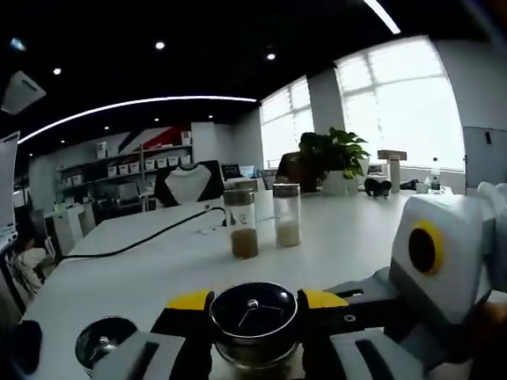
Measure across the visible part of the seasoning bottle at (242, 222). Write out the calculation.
Actual size ~ 5.0 cm
Endpoints: (227, 224), (255, 222)
Apparent size = sqrt((255 - 227)**2 + (224 - 222)**2) = 28 px
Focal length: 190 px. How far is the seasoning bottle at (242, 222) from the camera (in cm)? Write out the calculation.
Distance from the camera = focal length * actual size / apparent size = 190 * 5.0 / 28 = 33.9 cm
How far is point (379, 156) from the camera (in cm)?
148.3
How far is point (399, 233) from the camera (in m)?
0.093
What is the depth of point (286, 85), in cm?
311.4
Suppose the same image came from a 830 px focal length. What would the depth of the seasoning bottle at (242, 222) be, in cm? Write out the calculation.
Distance from the camera = focal length * actual size / apparent size = 830 * 5.0 / 28 = 148.2 cm
